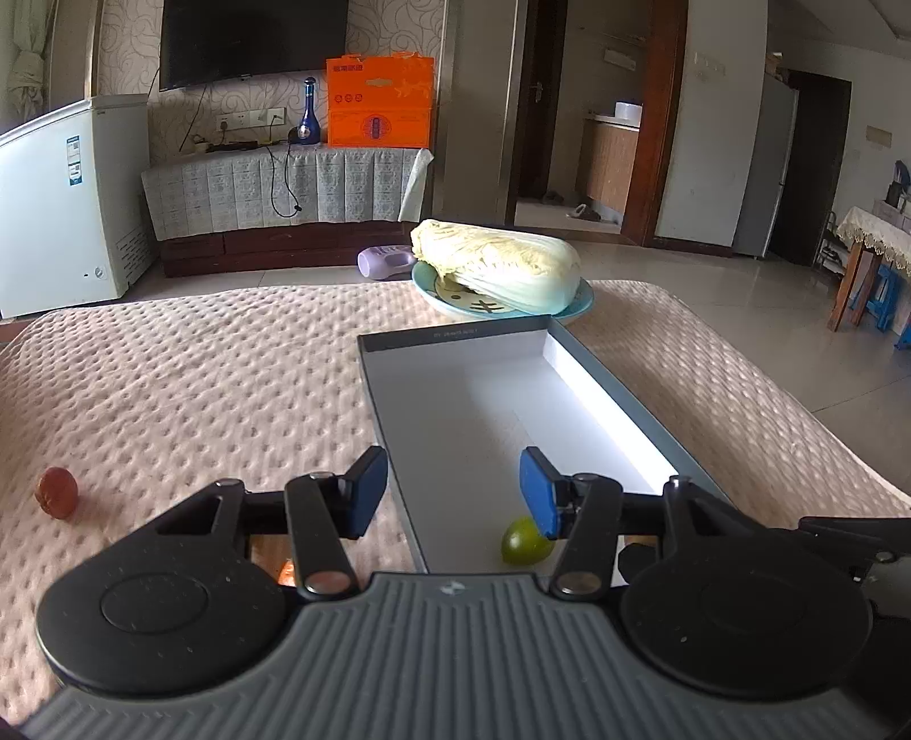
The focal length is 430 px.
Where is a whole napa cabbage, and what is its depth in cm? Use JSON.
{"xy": [533, 273], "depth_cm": 40.7}
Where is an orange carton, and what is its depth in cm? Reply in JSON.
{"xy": [381, 98], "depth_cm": 135.5}
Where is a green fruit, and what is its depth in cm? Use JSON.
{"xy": [523, 546], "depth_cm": 19.6}
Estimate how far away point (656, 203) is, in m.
2.272
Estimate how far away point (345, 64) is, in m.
1.239
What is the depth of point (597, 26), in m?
2.511
